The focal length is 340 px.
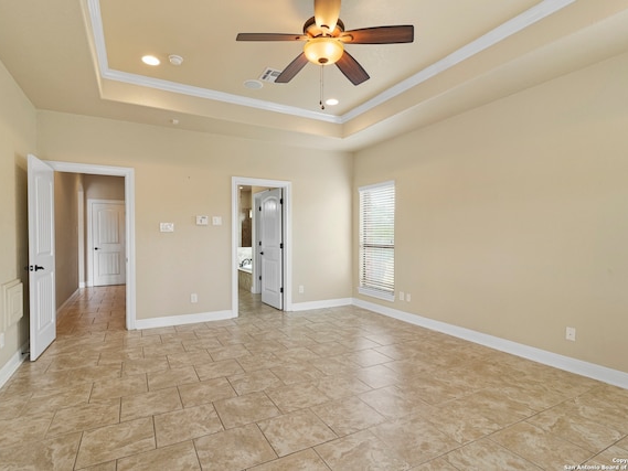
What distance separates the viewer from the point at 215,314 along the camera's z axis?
505 centimetres

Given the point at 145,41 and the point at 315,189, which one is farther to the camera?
the point at 315,189

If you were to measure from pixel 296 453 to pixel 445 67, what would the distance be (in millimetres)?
3741

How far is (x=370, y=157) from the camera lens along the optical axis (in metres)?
5.85

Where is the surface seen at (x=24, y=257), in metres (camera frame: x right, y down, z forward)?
(-3.10, 0.24, 3.53)

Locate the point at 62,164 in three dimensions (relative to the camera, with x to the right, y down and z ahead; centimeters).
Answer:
(-311, -87, 409)

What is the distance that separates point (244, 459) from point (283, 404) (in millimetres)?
670

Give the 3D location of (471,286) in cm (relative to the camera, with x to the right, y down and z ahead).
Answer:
(194, 62, 420)

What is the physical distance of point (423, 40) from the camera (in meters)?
3.21

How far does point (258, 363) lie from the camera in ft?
11.2

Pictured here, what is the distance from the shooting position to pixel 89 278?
8.35 metres

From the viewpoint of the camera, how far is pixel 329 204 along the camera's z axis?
606 centimetres

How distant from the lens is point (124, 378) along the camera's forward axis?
3.00m

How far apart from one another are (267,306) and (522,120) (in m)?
4.62

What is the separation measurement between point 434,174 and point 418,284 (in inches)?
61.5

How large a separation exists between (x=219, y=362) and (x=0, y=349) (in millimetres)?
1864

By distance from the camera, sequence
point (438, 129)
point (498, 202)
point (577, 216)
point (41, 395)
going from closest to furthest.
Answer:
point (41, 395)
point (577, 216)
point (498, 202)
point (438, 129)

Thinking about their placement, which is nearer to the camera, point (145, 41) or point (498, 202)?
point (145, 41)

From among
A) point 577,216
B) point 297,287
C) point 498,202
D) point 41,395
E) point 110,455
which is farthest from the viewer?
point 297,287

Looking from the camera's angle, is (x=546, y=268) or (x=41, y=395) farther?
(x=546, y=268)

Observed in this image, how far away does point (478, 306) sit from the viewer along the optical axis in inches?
162

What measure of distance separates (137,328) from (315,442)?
3427 mm

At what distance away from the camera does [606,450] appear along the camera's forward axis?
2.06 metres
